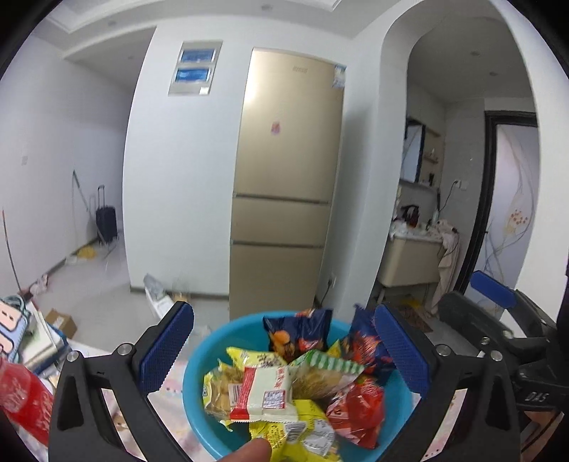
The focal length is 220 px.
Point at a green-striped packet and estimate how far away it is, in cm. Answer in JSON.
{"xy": [325, 369], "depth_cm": 23.2}
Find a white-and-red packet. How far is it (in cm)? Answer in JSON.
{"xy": [264, 392], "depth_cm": 20.5}
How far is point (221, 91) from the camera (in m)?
1.26
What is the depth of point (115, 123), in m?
2.14
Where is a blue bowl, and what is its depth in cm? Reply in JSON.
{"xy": [202, 358], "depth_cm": 27.8}
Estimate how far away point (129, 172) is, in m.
1.31
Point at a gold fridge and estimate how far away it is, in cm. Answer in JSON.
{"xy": [288, 177], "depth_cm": 106.3}
